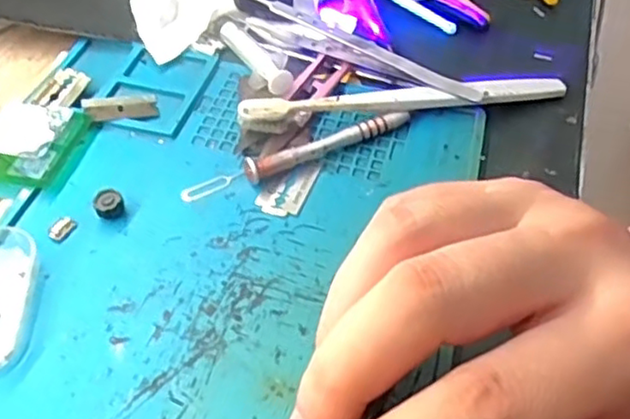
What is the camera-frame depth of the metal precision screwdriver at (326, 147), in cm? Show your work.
Edge pixels: (244, 172), (409, 119)
Actual span parallel to the image plane ~ 9.0 cm
Span in pixels = sqrt((409 - 244)**2 + (172 - 119)**2) = 173 px
Focal length ~ 660 px
Distance from the camera = focal length * actual span / span in pixels = 660 * 9.0 / 173 = 34.3 cm
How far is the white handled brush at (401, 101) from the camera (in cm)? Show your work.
Edge pixels: (237, 117), (567, 90)
Actual span parallel to the image plane ~ 18.0 cm
Span in pixels = sqrt((567 - 237)**2 + (117 - 90)**2) = 331 px
Distance from the camera = focal length * actual span / span in pixels = 660 * 18.0 / 331 = 35.9 cm
